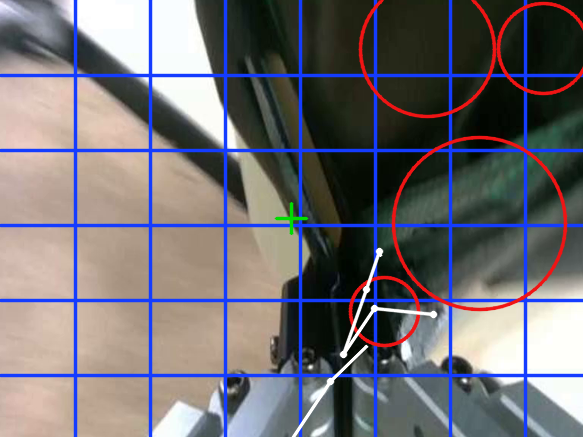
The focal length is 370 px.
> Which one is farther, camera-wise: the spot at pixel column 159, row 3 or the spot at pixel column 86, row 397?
the spot at pixel column 159, row 3
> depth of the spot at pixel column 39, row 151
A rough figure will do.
49 centimeters
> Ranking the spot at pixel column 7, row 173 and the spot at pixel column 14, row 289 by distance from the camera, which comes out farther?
the spot at pixel column 7, row 173
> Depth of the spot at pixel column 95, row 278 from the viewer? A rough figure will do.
40 centimeters
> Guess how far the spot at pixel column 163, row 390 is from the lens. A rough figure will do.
35 centimeters
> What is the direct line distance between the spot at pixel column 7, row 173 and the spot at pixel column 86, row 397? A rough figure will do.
26 centimeters
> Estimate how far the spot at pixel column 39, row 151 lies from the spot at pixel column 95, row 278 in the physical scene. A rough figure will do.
19 centimeters
